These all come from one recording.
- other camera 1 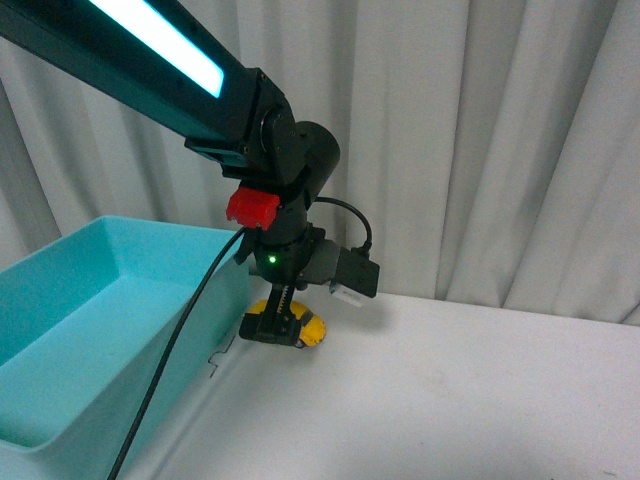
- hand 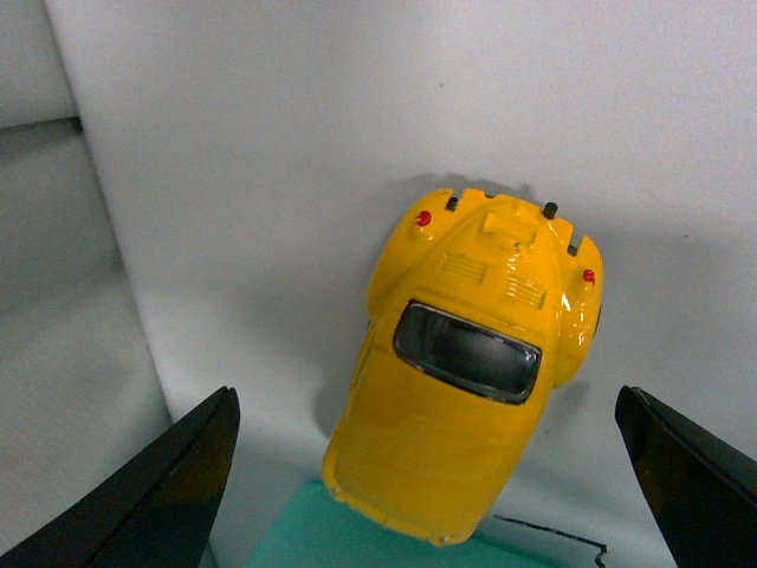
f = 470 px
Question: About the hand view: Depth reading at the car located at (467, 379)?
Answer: around 8.4 centimeters

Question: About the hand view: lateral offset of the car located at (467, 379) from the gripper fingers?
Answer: right by 0.7 centimeters

